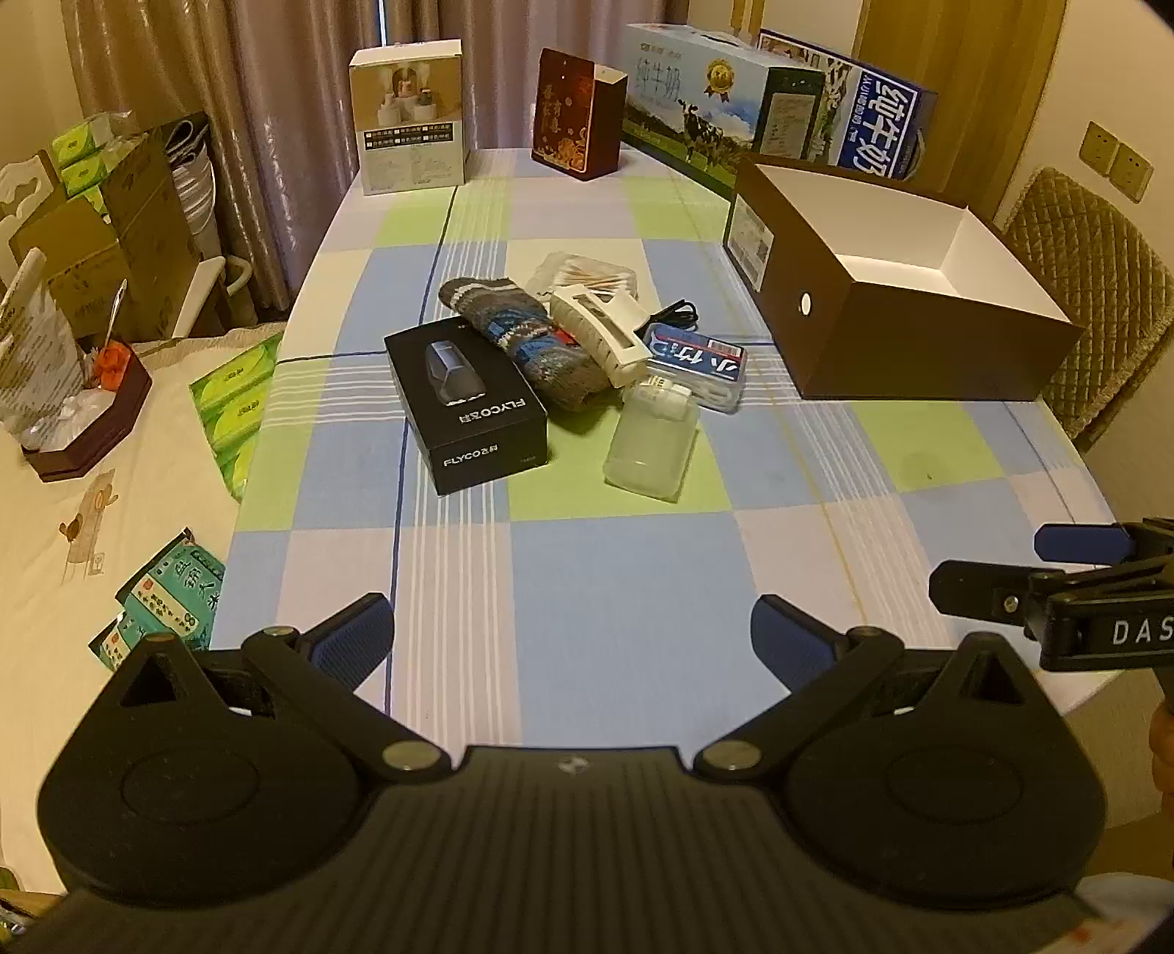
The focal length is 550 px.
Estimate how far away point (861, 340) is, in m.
0.38
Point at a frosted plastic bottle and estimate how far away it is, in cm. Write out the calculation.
Position in the image: (650, 441)
Edge pixels: (616, 426), (693, 448)
Size in pixels = sqrt((693 - 616)**2 + (448 - 426)**2) = 80 px
True size ~ 5.8 cm
Distance = focal length * true size / size in pixels = 550 * 5.8 / 80 = 39.9 cm
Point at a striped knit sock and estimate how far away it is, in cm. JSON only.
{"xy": [525, 342], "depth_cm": 37.1}
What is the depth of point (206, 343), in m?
0.83
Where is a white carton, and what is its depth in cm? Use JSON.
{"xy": [412, 118], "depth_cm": 54.0}
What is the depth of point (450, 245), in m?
0.54
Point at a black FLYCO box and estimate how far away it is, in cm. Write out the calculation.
Position in the image: (470, 412)
Edge pixels: (409, 421), (526, 378)
Size in pixels = sqrt((526 - 409)**2 + (421 - 378)**2) = 125 px
True size ~ 8.3 cm
Distance = focal length * true size / size in pixels = 550 * 8.3 / 125 = 36.5 cm
